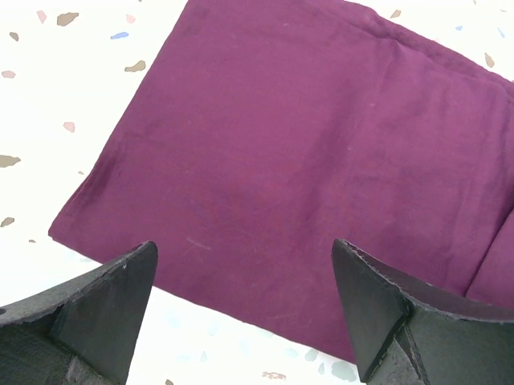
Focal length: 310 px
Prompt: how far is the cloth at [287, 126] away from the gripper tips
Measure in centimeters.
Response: ~16 centimeters.

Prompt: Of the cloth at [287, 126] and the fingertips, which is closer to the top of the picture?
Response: The cloth at [287, 126].

